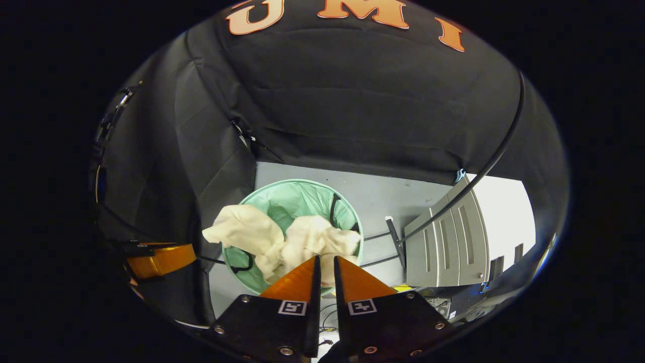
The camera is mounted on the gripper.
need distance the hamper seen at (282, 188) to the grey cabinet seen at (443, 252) ~621 mm
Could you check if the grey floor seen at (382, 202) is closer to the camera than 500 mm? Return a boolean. false
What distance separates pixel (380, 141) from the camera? ~828 mm
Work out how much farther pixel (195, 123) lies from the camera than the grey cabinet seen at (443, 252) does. ~178 mm
